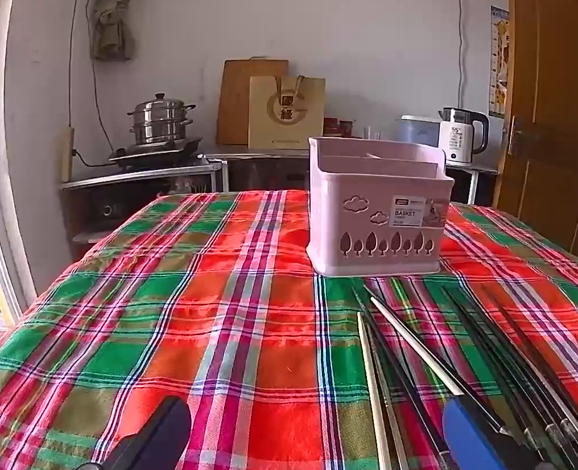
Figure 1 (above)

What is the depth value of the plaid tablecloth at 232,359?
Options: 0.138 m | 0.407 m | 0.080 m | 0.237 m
0.237 m
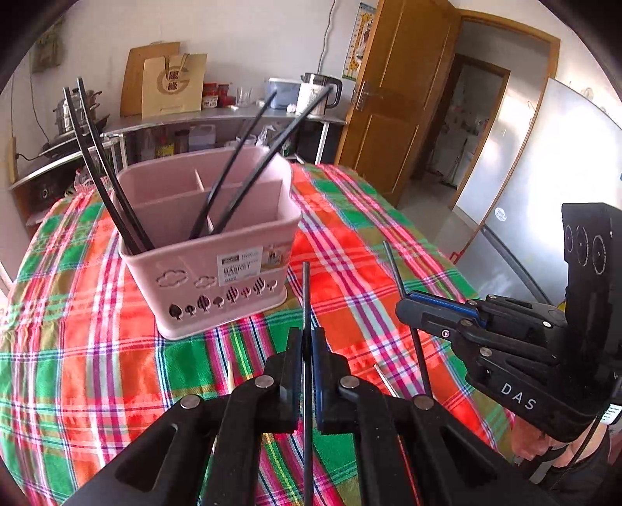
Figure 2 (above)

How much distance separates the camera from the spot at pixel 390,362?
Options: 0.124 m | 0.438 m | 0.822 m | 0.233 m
0.233 m
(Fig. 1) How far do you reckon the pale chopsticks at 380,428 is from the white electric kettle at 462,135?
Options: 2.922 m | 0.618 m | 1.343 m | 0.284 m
1.343 m
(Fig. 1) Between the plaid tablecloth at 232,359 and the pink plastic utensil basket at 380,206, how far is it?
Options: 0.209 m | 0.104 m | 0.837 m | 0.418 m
0.209 m
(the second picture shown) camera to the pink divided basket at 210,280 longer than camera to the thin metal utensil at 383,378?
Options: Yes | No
No
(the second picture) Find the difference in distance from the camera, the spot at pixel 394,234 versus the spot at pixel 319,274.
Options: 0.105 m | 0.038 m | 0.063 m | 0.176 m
0.105 m
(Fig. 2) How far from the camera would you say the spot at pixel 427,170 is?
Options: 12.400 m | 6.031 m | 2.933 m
2.933 m
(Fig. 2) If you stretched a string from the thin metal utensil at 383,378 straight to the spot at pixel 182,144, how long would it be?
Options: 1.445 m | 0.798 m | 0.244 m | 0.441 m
1.445 m
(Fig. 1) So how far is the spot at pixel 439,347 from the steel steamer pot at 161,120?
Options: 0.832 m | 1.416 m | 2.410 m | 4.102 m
1.416 m
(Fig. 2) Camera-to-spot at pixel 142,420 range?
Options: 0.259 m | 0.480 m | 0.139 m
0.139 m
